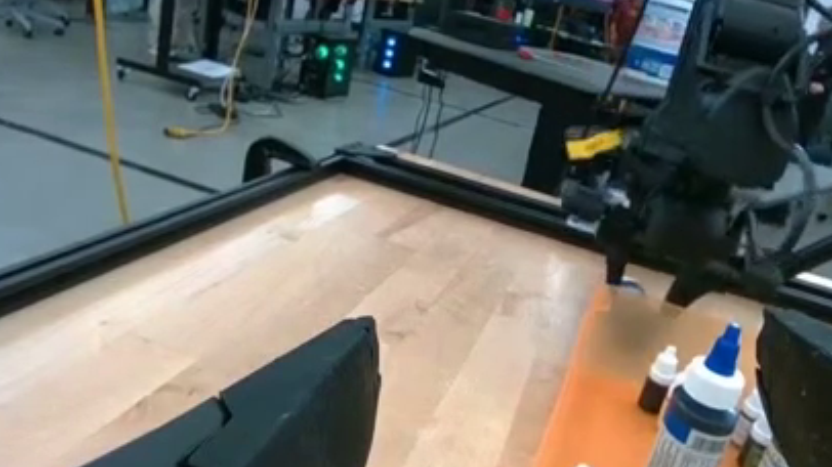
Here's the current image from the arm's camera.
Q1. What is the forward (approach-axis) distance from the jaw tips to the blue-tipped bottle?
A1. 0.174 metres.

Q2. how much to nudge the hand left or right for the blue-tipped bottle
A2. Looks like 0.086 metres to the right.

